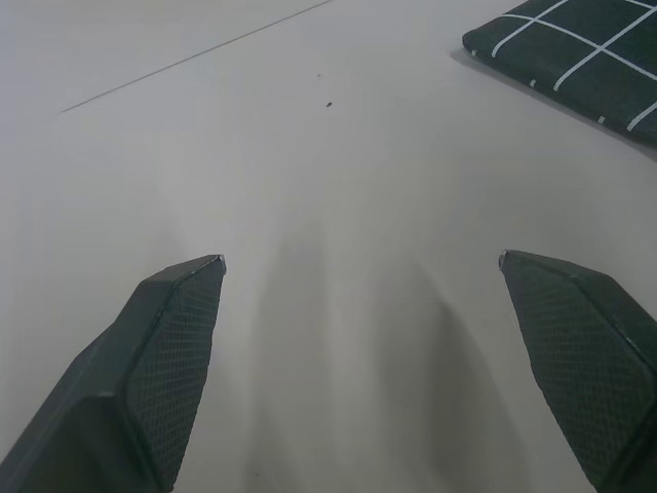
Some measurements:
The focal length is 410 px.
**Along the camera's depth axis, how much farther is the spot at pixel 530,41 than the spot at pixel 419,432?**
Compared with the spot at pixel 419,432, the spot at pixel 530,41 is farther from the lens by 0.075 meters.

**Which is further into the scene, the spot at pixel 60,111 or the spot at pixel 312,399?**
Comparing the spot at pixel 60,111 with the spot at pixel 312,399, the object at greater depth is the spot at pixel 60,111.

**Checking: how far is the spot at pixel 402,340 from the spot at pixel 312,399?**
The 3D distance between the spot at pixel 402,340 and the spot at pixel 312,399 comes to 0.031 meters.

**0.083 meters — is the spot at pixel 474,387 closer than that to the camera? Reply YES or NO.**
NO.

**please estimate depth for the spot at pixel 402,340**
The camera is separated from the spot at pixel 402,340 by 0.119 meters.

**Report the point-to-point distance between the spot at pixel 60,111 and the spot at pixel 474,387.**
The 3D distance between the spot at pixel 60,111 and the spot at pixel 474,387 comes to 0.213 meters.

